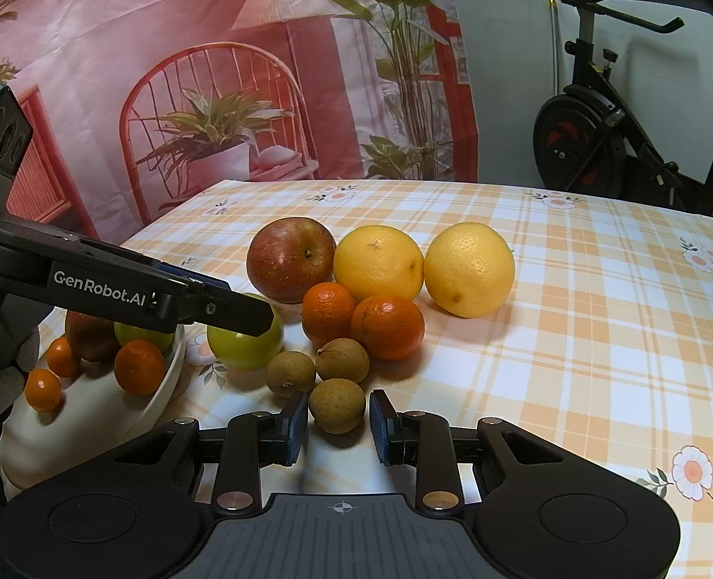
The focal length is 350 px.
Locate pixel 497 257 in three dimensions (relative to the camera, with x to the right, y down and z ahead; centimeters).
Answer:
(7.8, -1.9, 18.3)

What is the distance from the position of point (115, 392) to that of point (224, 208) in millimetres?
364

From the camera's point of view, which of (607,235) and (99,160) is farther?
(99,160)

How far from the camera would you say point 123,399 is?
0.645ft

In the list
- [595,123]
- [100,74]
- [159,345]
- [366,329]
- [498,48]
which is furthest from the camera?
[498,48]

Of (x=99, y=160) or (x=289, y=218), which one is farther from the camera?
(x=99, y=160)

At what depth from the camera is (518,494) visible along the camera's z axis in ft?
0.170

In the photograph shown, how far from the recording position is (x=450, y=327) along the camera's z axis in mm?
209

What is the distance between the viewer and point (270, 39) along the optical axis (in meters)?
0.597

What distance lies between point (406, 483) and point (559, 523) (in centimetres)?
10.3

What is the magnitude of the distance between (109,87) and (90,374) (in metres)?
0.619

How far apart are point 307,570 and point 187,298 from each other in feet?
0.375

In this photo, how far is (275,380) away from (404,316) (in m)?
0.075

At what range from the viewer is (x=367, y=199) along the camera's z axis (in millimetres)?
410

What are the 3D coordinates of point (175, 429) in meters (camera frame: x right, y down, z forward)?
(-0.049, 0.037, 0.080)

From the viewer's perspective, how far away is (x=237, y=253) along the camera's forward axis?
0.357m

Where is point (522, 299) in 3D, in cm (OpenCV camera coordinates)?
(11.2, 0.5, 21.6)

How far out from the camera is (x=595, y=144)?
88.6 centimetres

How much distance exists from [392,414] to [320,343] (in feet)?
0.323

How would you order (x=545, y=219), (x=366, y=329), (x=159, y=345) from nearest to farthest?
1. (x=366, y=329)
2. (x=159, y=345)
3. (x=545, y=219)

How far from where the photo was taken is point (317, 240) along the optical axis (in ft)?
0.790

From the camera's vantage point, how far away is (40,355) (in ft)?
0.910
